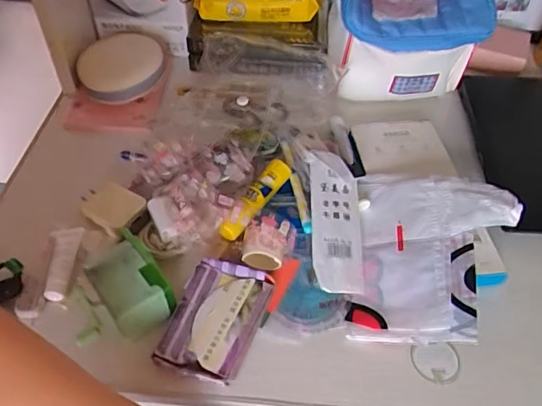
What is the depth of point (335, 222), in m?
0.48
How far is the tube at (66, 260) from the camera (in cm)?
47.1
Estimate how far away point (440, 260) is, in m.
0.45
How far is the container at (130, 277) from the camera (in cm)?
43.5
